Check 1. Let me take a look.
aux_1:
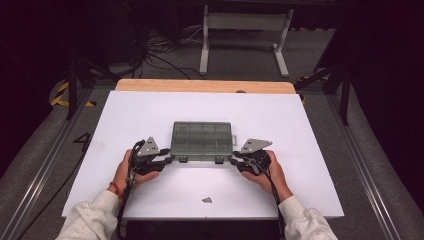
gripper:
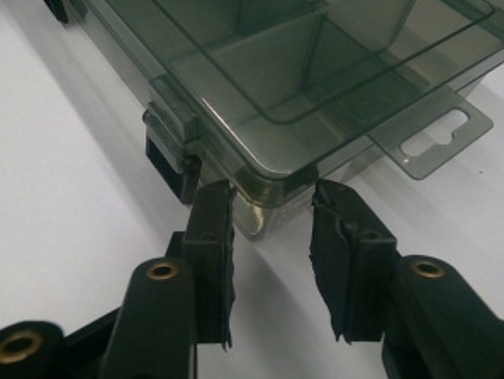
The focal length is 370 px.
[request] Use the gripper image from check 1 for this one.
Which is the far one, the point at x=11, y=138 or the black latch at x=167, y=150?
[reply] The point at x=11, y=138
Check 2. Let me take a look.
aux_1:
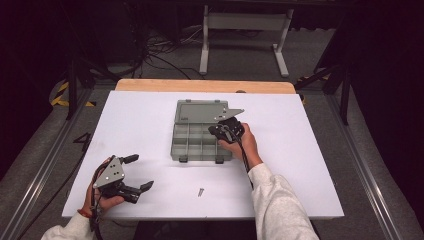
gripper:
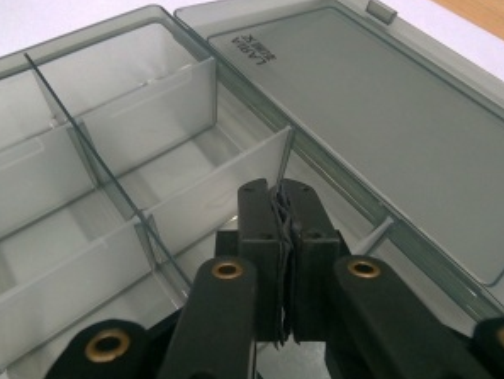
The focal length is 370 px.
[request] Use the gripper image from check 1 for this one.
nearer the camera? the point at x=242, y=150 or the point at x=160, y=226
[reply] The point at x=242, y=150
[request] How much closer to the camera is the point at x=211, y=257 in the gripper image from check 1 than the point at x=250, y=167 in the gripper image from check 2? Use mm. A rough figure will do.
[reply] 69 millimetres
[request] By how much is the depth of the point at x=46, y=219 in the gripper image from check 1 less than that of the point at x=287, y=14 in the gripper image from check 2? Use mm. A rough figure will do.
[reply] 122 millimetres
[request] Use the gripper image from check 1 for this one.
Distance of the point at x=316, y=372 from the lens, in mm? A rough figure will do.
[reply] 113 millimetres
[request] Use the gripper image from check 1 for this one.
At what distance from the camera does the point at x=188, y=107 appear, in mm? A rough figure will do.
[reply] 104 millimetres
